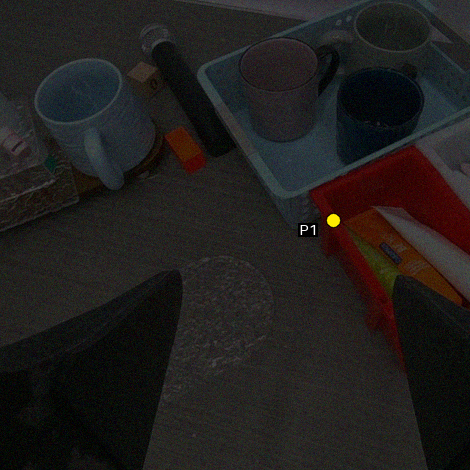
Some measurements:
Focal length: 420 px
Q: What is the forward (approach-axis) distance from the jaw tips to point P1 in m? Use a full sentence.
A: Moving straight along its axis, the tool tip reaches the level of point P1 after 0.172 meters.
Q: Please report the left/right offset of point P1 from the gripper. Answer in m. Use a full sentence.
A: Compared with the fingertips, point P1 sits off to the side by 0.040 meters right.
